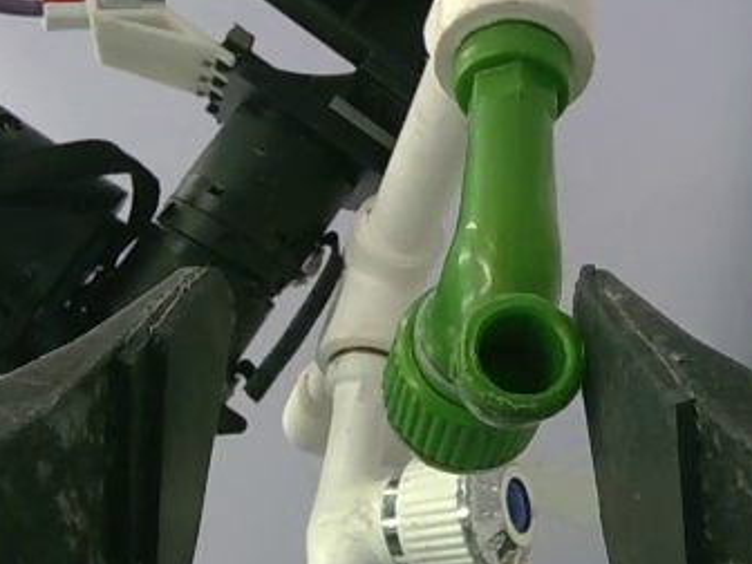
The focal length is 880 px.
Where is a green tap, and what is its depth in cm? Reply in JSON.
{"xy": [486, 354], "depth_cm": 14.4}
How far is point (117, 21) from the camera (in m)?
0.323
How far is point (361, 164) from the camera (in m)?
0.329
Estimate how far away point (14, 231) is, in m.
0.292
